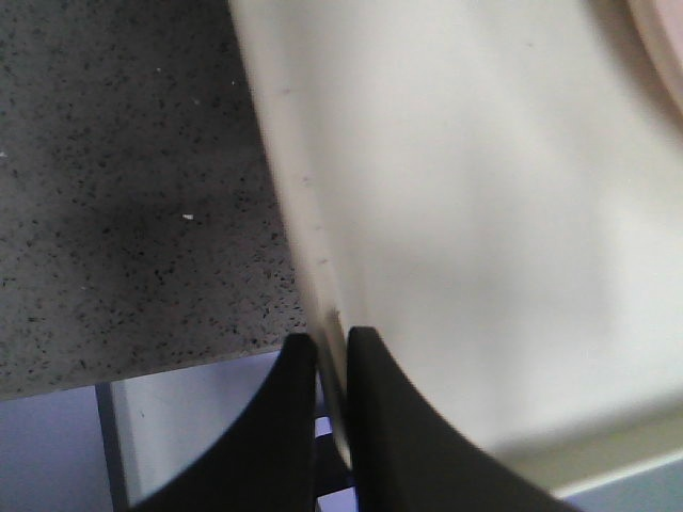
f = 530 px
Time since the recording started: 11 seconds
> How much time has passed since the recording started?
11 seconds have passed since the recording started.
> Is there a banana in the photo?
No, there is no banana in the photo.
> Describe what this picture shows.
A black gripper is at the rim of a cream-coloured tray beside a dark speckled surface, with part of a pink curved object at the upper right.
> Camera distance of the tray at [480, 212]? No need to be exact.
Looks like 14 cm.
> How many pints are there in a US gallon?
Eight pints
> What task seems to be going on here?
Gripping or moving a tray
